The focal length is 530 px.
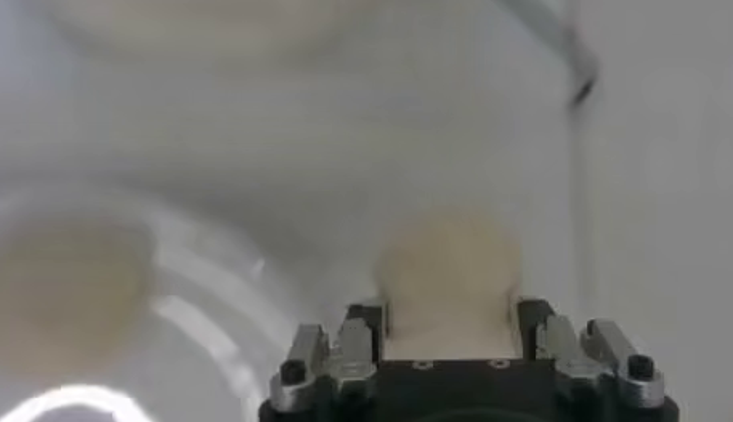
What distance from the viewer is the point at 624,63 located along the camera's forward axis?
0.46 metres

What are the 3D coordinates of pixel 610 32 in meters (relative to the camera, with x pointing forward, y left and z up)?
(0.465, -0.227, 0.166)

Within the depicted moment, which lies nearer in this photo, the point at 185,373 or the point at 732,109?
the point at 185,373

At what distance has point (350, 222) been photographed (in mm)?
378

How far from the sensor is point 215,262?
0.34m

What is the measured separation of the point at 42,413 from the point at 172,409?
65 mm

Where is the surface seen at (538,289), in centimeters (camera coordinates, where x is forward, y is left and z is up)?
(41.1, -13.6, -6.2)

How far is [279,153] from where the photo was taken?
37.1 cm

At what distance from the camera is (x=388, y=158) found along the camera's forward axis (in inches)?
15.46

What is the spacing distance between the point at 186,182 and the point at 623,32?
1.318 ft

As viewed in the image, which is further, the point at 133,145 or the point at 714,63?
the point at 714,63

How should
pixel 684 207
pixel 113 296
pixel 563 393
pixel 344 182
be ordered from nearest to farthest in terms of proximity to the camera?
pixel 563 393 → pixel 113 296 → pixel 344 182 → pixel 684 207

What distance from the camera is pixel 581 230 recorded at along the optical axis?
0.43m

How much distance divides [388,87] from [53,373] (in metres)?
0.28

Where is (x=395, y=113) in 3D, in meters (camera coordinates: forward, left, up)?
(0.399, -0.023, 0.074)

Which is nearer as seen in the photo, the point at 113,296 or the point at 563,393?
the point at 563,393

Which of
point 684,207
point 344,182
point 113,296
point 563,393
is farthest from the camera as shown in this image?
point 684,207

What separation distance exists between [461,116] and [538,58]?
96 mm

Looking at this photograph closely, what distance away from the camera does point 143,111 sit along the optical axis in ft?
1.15

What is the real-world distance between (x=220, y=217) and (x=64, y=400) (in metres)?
0.13

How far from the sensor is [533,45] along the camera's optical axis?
1.447ft

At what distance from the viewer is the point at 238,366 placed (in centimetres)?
34.3

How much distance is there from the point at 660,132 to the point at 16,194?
1.619 feet
